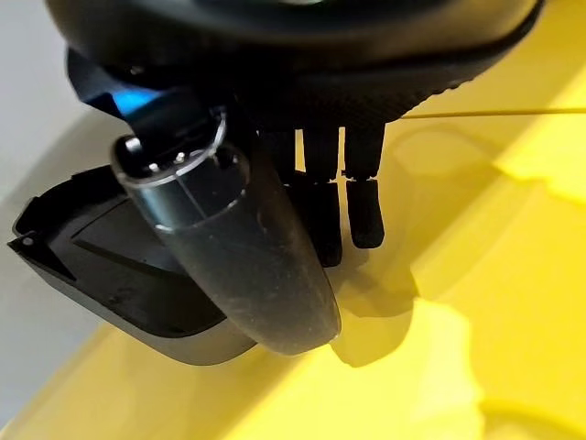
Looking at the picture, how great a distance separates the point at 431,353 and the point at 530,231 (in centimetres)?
7.3

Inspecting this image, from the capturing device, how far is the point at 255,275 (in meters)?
0.073

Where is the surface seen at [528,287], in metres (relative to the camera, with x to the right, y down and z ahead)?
(0.098, 0.024, 0.113)

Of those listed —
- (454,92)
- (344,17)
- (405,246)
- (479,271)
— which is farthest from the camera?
(454,92)

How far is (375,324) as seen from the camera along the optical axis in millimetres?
143

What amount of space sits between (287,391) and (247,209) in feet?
0.419

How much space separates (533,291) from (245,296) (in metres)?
0.116

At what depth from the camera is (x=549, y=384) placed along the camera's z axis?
0.297ft

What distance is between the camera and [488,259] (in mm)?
131

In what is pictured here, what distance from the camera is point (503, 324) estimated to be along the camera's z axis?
0.361 ft

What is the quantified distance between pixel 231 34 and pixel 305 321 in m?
0.079

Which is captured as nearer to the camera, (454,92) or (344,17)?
(344,17)

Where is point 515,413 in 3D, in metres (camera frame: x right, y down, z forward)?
(0.077, 0.064, 0.093)

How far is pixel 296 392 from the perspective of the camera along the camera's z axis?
0.146m

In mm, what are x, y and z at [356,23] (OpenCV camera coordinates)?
(11, -35, 47)

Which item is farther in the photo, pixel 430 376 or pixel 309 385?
pixel 309 385

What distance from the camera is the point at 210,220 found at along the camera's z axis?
6.1 centimetres

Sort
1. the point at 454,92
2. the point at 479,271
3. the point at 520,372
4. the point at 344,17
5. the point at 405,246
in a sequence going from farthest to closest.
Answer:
the point at 454,92, the point at 405,246, the point at 479,271, the point at 520,372, the point at 344,17

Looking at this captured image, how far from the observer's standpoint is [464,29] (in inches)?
1.93

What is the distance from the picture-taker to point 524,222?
13.2 cm

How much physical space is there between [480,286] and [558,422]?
54 mm

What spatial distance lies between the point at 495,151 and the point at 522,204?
5.0cm
